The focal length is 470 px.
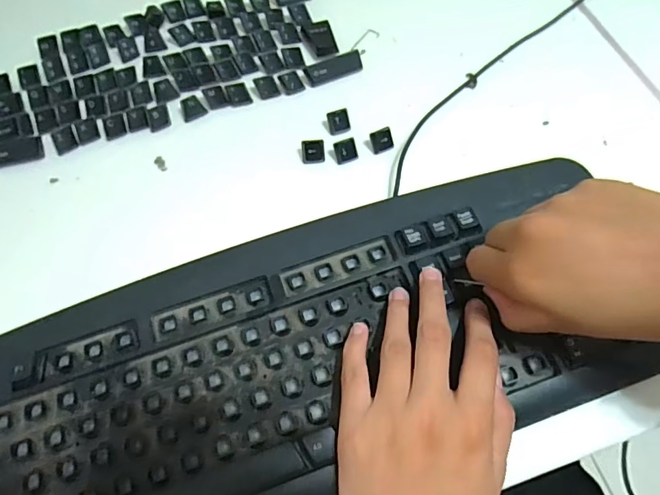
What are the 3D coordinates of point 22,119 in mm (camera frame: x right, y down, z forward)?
(-251, -105, 383)

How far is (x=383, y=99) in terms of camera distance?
1.297 feet

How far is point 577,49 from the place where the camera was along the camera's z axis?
0.415 m

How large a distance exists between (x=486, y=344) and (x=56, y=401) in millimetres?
251

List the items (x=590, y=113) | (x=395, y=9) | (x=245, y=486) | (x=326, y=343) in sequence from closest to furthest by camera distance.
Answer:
(x=245, y=486)
(x=326, y=343)
(x=590, y=113)
(x=395, y=9)

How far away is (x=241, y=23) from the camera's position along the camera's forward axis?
0.425m

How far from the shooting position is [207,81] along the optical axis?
1.303ft

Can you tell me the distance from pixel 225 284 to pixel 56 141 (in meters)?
0.194

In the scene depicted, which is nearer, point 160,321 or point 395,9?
point 160,321

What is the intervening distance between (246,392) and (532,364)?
174 millimetres

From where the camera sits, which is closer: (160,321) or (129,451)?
(129,451)

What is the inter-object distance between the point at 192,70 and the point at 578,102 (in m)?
0.324

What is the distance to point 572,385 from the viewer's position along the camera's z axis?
0.276m

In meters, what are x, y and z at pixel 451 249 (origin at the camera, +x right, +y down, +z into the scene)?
(0.079, 0.001, 0.304)

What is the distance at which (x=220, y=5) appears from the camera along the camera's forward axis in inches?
17.13

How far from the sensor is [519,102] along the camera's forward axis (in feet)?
1.279

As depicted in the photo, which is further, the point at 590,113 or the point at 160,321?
the point at 590,113

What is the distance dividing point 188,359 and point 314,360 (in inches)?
3.06

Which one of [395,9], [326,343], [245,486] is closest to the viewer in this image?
[245,486]

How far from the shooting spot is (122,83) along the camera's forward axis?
0.396 meters

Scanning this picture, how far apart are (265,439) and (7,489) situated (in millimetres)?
143

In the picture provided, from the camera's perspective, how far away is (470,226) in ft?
1.020

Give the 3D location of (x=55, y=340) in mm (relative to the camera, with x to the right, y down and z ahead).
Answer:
(-169, 58, 289)
